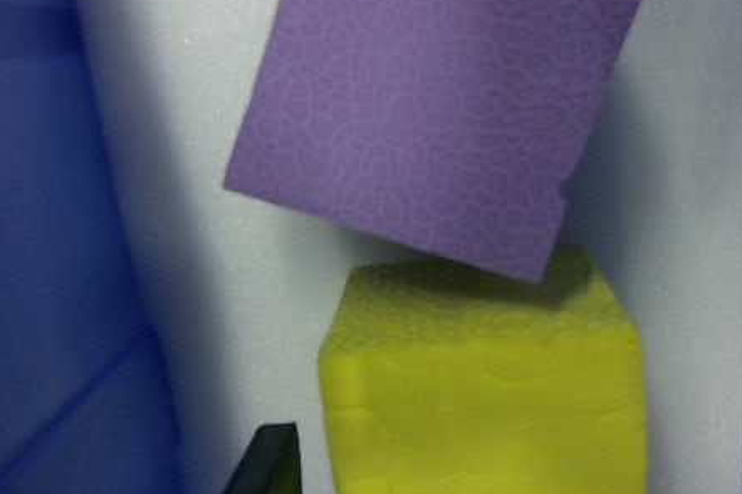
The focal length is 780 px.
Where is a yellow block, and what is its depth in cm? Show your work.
Location: (487, 434)
Edges: (324, 417), (644, 407)
Apparent size = √((644 - 324)² + (417 - 407)²) = 320 px
True size ≈ 6.2 cm
Depth = focal length · true size / apparent size = 780 · 6.2 / 320 = 15.1 cm
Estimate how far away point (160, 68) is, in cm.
19.8
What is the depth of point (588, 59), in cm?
14.0
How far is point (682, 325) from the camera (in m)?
0.210
